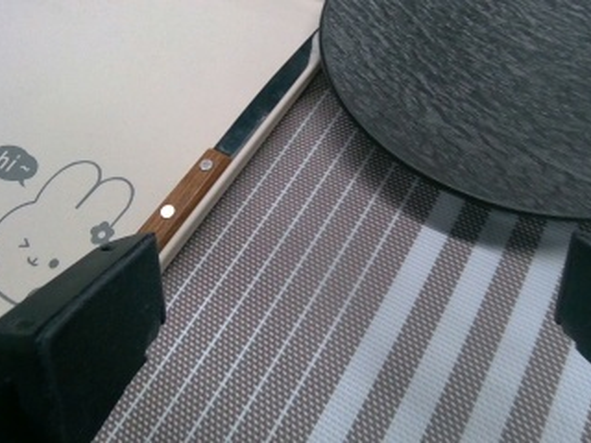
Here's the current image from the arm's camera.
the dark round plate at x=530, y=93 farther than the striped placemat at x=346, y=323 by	25 mm
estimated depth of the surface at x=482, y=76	188 mm
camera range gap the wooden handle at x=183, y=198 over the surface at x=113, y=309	102 mm
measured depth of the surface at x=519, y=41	196 mm
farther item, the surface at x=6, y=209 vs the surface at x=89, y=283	The surface at x=6, y=209
